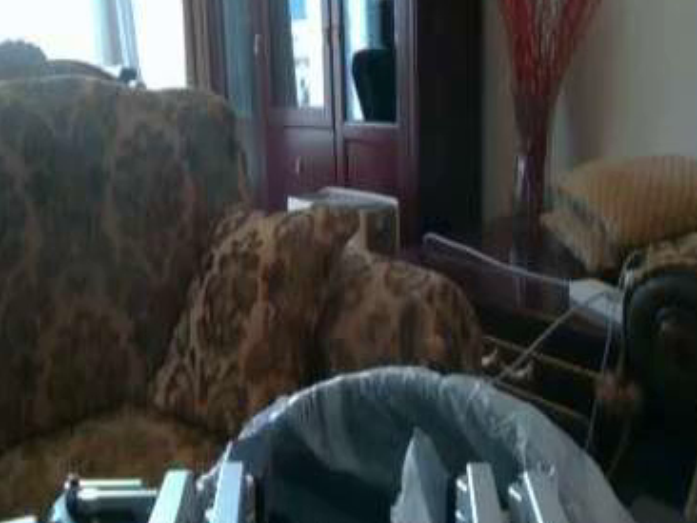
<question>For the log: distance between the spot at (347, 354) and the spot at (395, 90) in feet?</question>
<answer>approx. 4.9 feet</answer>
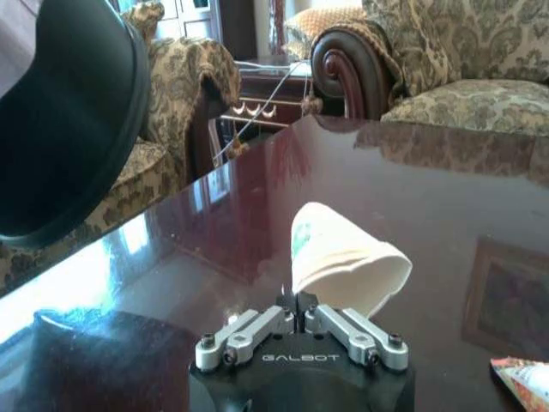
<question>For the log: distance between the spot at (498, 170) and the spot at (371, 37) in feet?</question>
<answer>approx. 2.6 feet</answer>
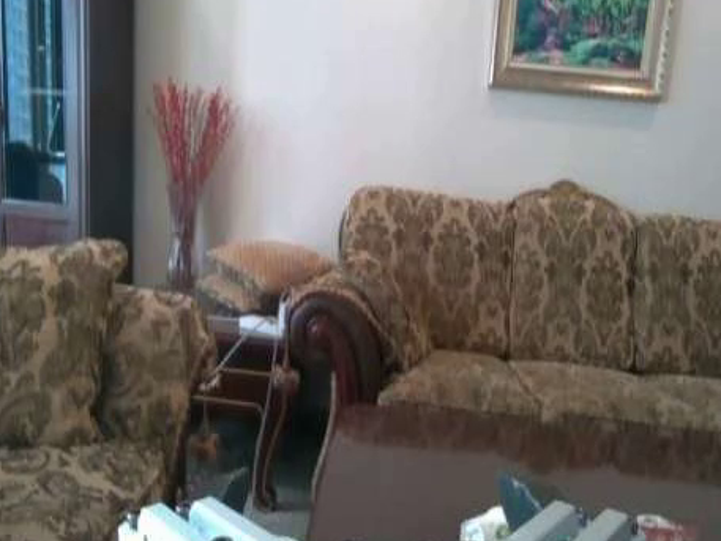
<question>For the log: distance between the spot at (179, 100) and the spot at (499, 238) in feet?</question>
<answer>approx. 5.2 feet</answer>
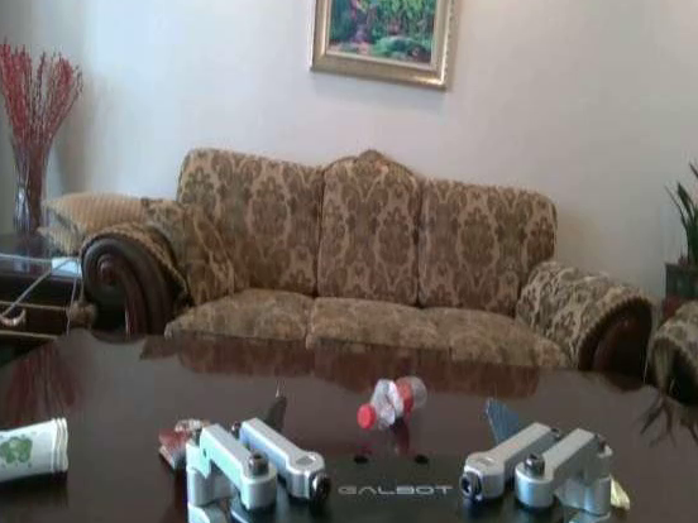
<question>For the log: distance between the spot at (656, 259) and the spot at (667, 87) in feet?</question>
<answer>approx. 2.7 feet</answer>
